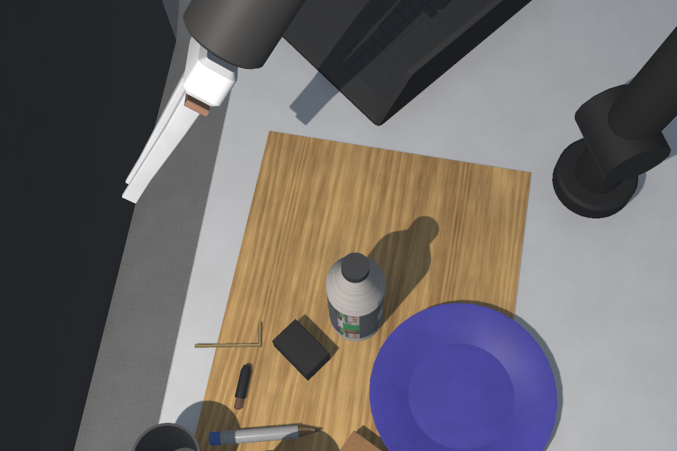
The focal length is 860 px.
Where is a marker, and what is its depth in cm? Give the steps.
Pixel: (259, 435)
Endpoints: (210, 439), (319, 429)
Apparent size = √((319 - 210)² + (439 - 429)²) = 109 px
True size ≈ 13.1 cm
Depth = focal length · true size / apparent size = 860 · 13.1 / 109 = 103.4 cm
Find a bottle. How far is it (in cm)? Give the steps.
Pixel: (355, 297)
Endpoints: (327, 297), (383, 297)
Apparent size = 383 - 327 = 56 px
True size ≈ 6.2 cm
Depth = focal length · true size / apparent size = 860 · 6.2 / 56 = 95.2 cm
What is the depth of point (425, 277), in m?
1.103
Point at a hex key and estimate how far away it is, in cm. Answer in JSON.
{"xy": [238, 344], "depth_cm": 107.2}
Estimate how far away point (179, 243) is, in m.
1.907
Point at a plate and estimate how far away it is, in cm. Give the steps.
Pixel: (462, 384)
Endpoints: (371, 377), (553, 377)
Apparent size = 553 - 371 = 182 px
True size ≈ 22.0 cm
Depth = focal length · true size / apparent size = 860 · 22.0 / 182 = 104.0 cm
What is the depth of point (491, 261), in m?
1.108
